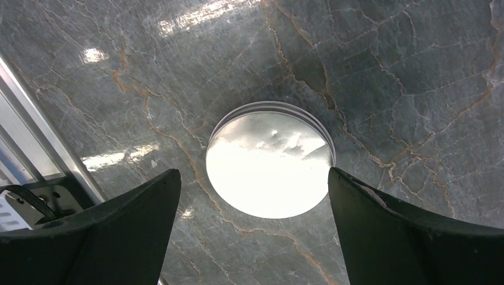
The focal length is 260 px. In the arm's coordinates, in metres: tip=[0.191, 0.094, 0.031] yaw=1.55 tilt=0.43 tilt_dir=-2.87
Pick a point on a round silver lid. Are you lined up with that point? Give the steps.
Round silver lid: at (270, 151)
Where the gripper would land: (254, 167)
Offset right in the image ≈ 0.010 m
Offset up in the image ≈ 0.012 m
Image right, in the arm's axes = (cos(yaw), sin(yaw)) = (cos(1.55), sin(1.55)) = (0.021, 1.000)
Image up, in the arm's axes = (-sin(yaw), cos(yaw)) = (-1.000, 0.021)
Move = offset right × image right + offset up × image up = 0.010 × (0.021, 1.000) + 0.012 × (-1.000, 0.021) = (-0.012, 0.010) m
New position = tip + move = (0.191, 0.094) + (-0.012, 0.010) = (0.179, 0.104) m
Distance to move = √((-0.012)² + 0.010²) = 0.016 m
Lined up (within 0.02 m)? 0.016 < 0.02, so yes
